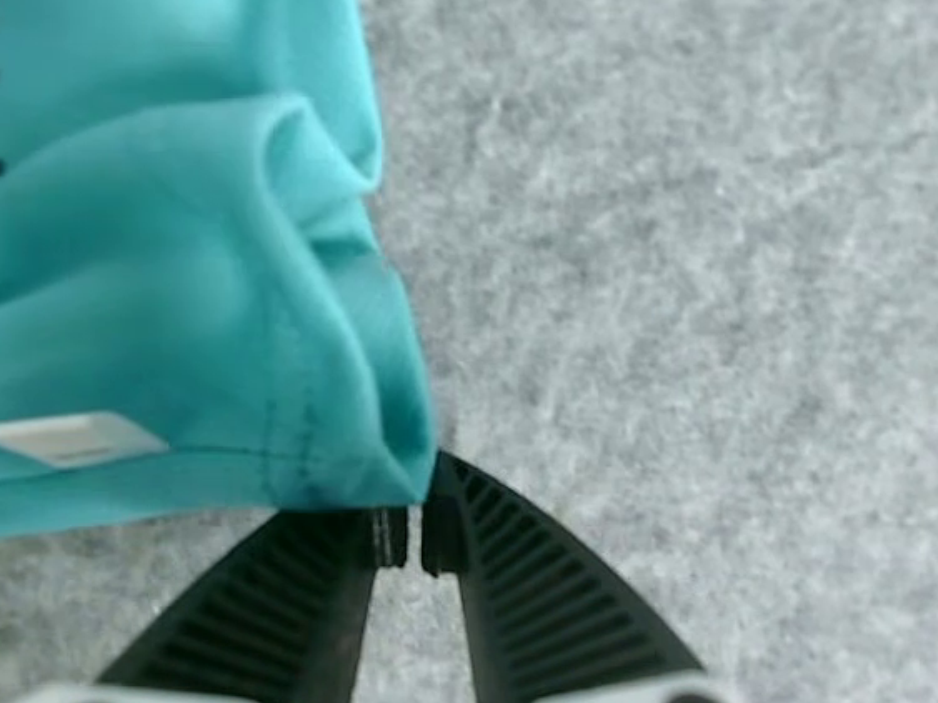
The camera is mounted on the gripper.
Taking its longest dimension, the small white tag measures about 2.5 cm.
The distance from the camera to the small white tag comes out to 12.7 cm.
